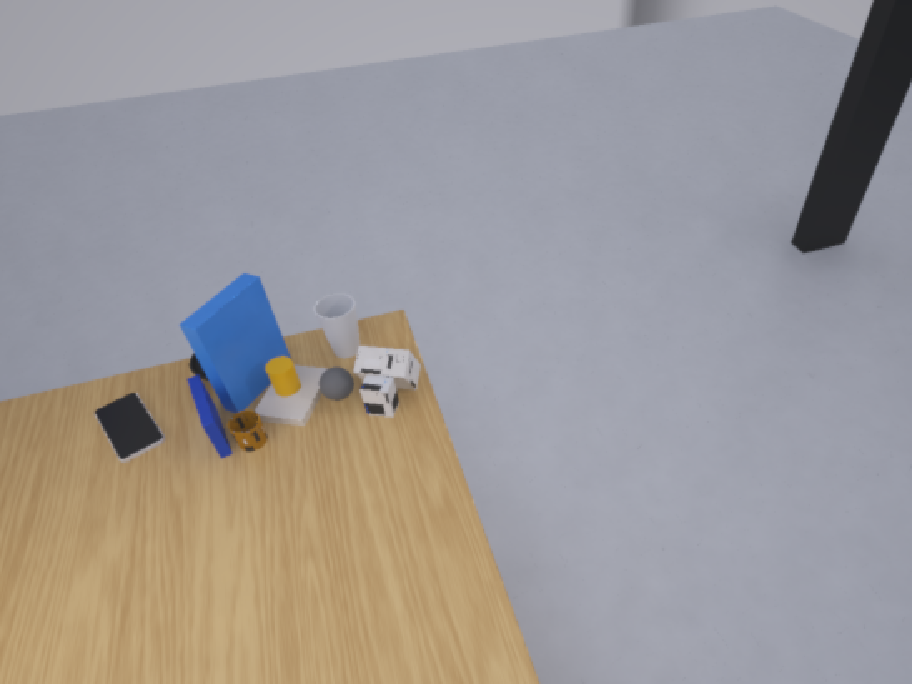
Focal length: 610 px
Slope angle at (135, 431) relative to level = 0°
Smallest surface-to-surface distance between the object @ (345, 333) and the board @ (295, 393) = 4.3 centimeters
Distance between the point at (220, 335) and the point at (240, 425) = 14.5 centimeters
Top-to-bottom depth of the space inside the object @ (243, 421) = 4.2 centimeters
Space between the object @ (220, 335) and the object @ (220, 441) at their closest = 1.1 centimeters
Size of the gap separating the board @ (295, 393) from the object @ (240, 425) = 1.8 centimeters
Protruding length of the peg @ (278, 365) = 5.2 centimeters
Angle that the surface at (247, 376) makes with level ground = 90°
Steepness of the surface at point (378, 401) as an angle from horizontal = 90°
